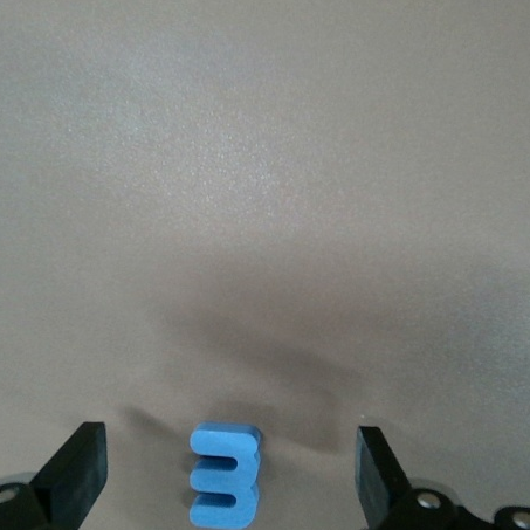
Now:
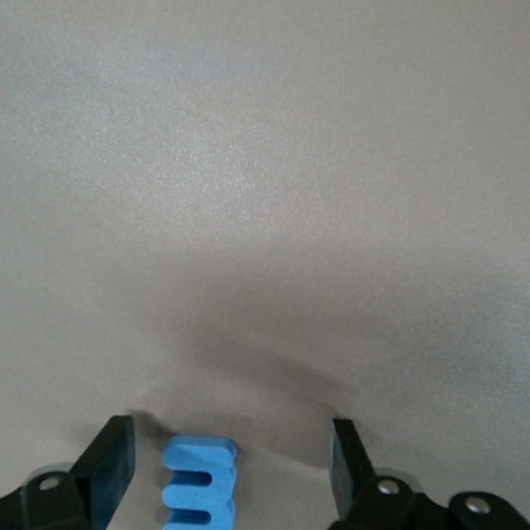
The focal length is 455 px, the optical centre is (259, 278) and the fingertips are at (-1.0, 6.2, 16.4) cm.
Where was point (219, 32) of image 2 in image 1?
[246, 35]
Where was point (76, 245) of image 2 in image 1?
[107, 239]
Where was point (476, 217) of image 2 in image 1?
[495, 213]
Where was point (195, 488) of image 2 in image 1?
[221, 472]
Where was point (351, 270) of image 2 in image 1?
[372, 265]
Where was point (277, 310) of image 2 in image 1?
[300, 303]
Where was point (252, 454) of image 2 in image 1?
[275, 441]
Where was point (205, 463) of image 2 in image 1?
[230, 449]
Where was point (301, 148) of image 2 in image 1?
[324, 146]
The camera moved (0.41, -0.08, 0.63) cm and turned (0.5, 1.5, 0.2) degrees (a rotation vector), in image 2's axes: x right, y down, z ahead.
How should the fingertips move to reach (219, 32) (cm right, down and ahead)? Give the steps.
In image 1: (246, 35)
Lens distortion: small
Without the rotation = (246, 35) rotated by (-0.5, -1.5, -0.2) degrees = (233, 40)
Disparity in x = 233 - 219 = 14 px
Pixels from centre = 233 - 259 = -26 px
Depth = (focal length * move right - pixels from centre * move ahead) / disparity = (455 * 0.41 - (-26) * 0.63) / 14 = (186.55 - (-16.38)) / 14 = 202.93 / 14 = 14.5 cm
Right of the camera = (x - centre x) * depth / focal length = (219 - 259) * 14.5 / 455 = -1.3 cm
Down from the camera = (y - centre y) * depth / focal length = (32 - 278) * 14.5 / 455 = -7.8 cm
From the fingertips = (right, down, depth) - fingertips = (-1.3, -7.8, 14.5) - (-1.0, 6.2, 16.4) = (-0.3, -14.0, -1.9) cm
If I closed now, would that point be between the fingertips? no
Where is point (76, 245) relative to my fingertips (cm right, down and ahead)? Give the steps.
In image 1: (107, 239)
Lens distortion: small
Without the rotation = (107, 239) rotated by (-0.5, -1.5, -0.2) degrees = (94, 243)
Disparity in x = 94 - 76 = 18 px
Pixels from centre = 94 - 259 = -165 px
Depth = (focal length * move right - pixels from centre * move ahead) / disparity = (455 * 0.41 - (-165) * 0.63) / 18 = (186.55 - (-103.95)) / 18 = 290.5 / 18 = 16.1 cm
Right of the camera = (x - centre x) * depth / focal length = (76 - 259) * 16.1 / 455 = -6.5 cm
Down from the camera = (y - centre y) * depth / focal length = (245 - 278) * 16.1 / 455 = -1.2 cm
From the fingertips = (right, down, depth) - fingertips = (-6.5, -1.2, 16.1) - (-1.0, 6.2, 16.4) = (-5.5, -7.4, -0.3) cm
If I closed now, would that point be between the fingertips? no
